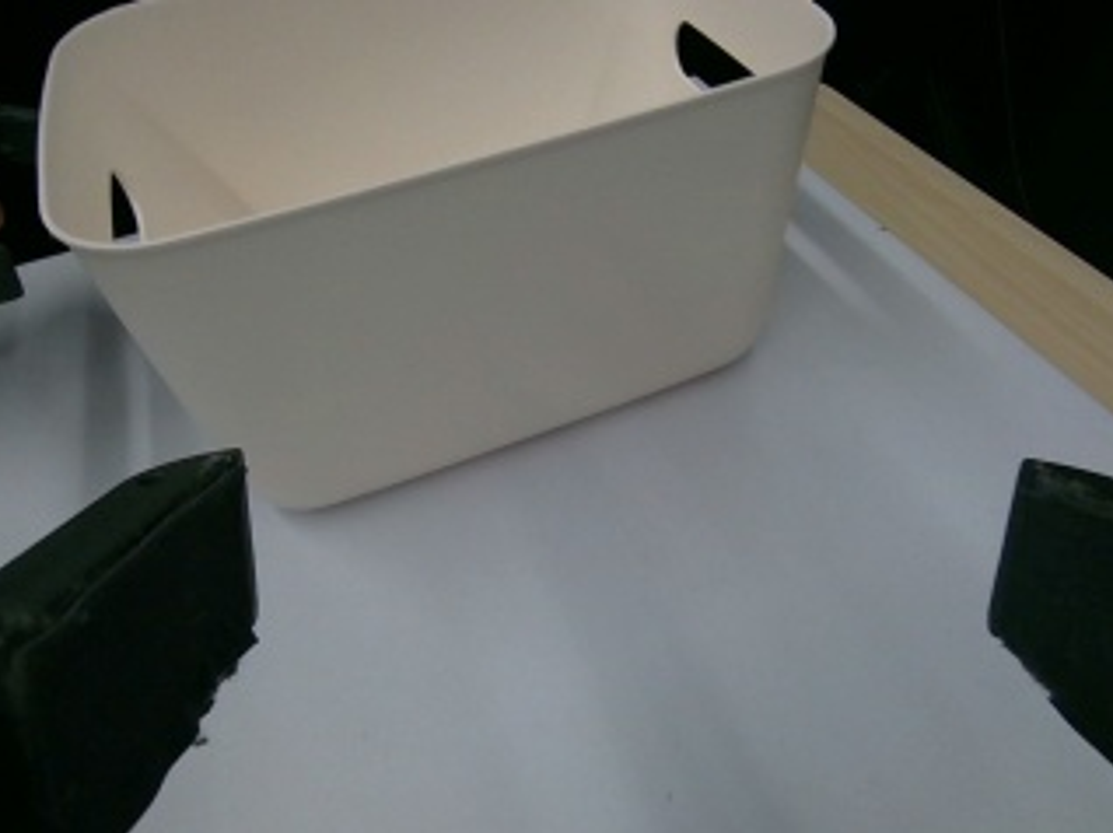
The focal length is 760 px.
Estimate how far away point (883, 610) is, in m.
0.277
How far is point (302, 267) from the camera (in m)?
0.222
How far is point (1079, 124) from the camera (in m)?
1.188
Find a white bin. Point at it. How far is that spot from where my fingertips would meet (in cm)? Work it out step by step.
Where the fingertips would meet: at (605, 464), depth ≈ 11.2 cm
White bin: at (456, 250), depth ≈ 23.8 cm
Forward = object depth - fingertip depth = 23.8 - 11.2 = 12.6 cm
Right of the fingertips ≈ -3.6 cm
Down from the fingertips ≈ -5.9 cm
Total distance = √(forward² + right² + down²) = √(12.6² + (-3.6)² + (-5.9)²) = 14.4 cm
